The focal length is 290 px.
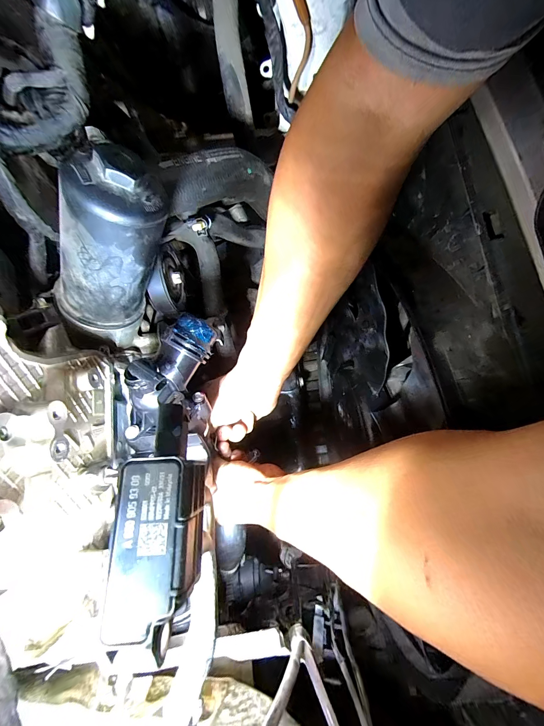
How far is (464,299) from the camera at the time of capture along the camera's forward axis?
0.638 ft

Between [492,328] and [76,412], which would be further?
[76,412]

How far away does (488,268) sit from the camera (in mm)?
190

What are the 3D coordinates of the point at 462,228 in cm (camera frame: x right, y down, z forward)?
(13.5, -9.5, 20.6)

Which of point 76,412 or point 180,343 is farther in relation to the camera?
point 180,343

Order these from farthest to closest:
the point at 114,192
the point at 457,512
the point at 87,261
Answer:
the point at 87,261
the point at 114,192
the point at 457,512

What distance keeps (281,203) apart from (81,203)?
12.5 cm

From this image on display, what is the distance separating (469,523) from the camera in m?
0.099

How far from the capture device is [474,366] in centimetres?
17.6

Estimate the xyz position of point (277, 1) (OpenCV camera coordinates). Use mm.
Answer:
(5, -335, 269)

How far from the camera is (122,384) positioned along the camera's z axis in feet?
0.950

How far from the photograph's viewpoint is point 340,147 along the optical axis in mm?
176

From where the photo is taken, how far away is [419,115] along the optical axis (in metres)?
0.162

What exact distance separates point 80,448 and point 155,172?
226 millimetres

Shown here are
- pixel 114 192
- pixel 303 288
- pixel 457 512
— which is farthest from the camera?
pixel 303 288

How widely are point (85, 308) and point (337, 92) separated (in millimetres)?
231

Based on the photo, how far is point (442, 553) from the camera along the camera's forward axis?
0.100m

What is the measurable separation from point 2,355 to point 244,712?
28.5 cm

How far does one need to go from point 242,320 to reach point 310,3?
1.408 feet

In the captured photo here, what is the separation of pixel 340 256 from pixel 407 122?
0.082 m

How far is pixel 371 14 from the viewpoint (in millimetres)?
138

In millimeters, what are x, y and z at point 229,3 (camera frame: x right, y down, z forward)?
(-42, -356, 288)

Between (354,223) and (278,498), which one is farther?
(278,498)
